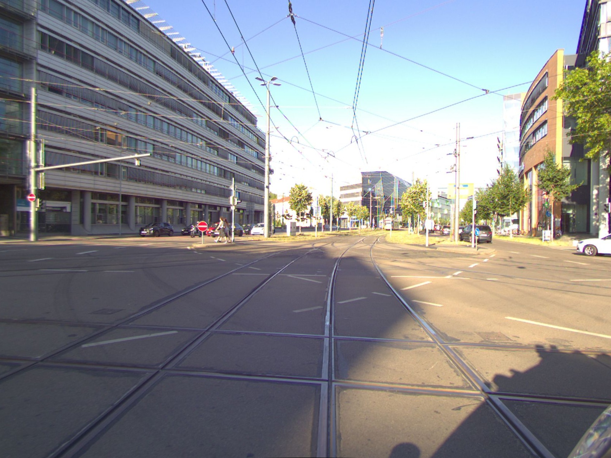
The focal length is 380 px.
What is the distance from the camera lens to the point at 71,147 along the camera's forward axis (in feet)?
116

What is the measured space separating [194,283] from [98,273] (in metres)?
3.45

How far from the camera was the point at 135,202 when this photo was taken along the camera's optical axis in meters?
44.7

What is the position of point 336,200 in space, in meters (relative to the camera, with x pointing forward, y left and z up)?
(67.22, -5.54, 4.85)

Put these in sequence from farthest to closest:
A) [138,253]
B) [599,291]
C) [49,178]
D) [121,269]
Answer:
[49,178] > [138,253] > [121,269] > [599,291]

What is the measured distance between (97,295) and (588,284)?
37.2 ft

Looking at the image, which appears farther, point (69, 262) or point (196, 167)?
point (196, 167)

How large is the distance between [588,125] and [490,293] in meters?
26.7

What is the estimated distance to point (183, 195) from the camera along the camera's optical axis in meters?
52.4

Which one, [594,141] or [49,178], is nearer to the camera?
[594,141]

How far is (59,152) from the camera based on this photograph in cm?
3427

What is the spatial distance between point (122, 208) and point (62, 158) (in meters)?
9.64

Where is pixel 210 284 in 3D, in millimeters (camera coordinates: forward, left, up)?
(9275, 2296, -1301)

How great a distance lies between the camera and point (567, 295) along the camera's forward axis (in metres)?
7.95

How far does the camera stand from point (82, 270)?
11748 mm

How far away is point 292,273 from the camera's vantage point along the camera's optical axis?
11252 millimetres

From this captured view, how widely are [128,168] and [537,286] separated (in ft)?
138

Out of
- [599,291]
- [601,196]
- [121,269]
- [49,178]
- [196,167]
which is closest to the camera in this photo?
[599,291]

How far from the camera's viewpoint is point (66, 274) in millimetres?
10652

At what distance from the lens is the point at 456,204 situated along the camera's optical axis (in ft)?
104

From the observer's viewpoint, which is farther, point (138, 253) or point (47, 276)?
point (138, 253)

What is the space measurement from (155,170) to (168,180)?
2.95m

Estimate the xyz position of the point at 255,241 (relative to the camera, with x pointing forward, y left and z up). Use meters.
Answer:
(28.06, 3.69, -0.89)
